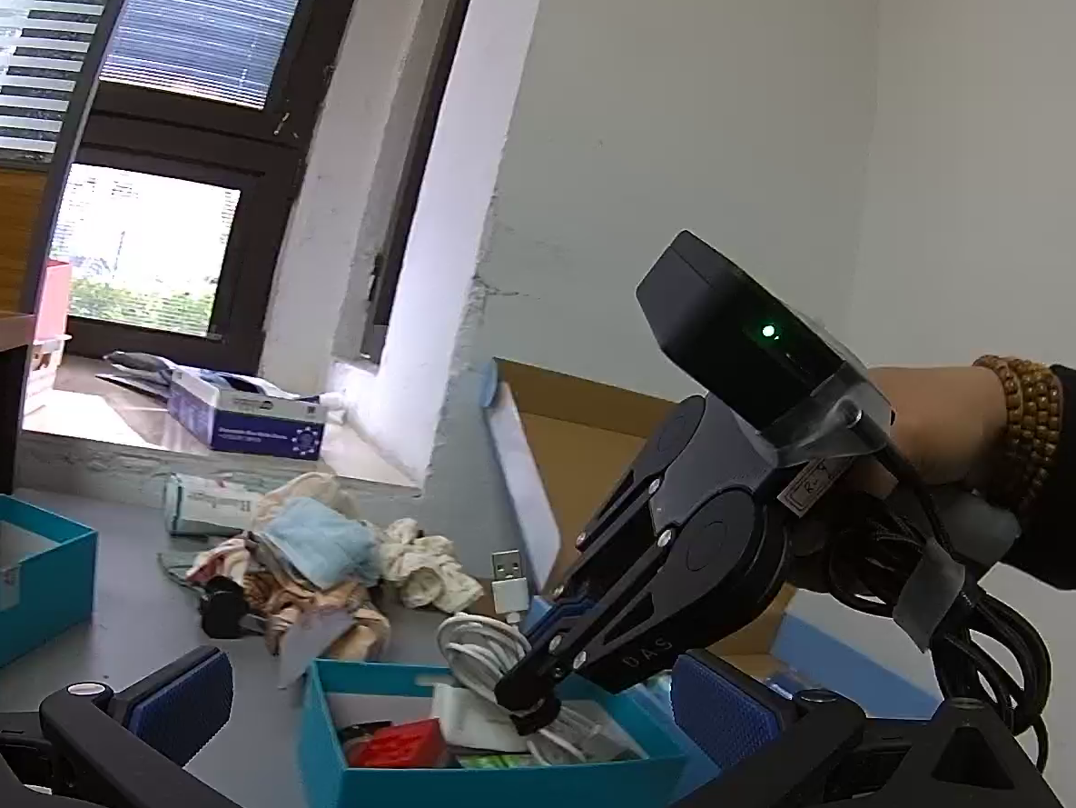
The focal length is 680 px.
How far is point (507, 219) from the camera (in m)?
0.68
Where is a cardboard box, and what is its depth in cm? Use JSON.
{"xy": [231, 422], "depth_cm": 66.8}
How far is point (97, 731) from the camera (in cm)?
7.6
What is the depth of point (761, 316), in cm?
17.2
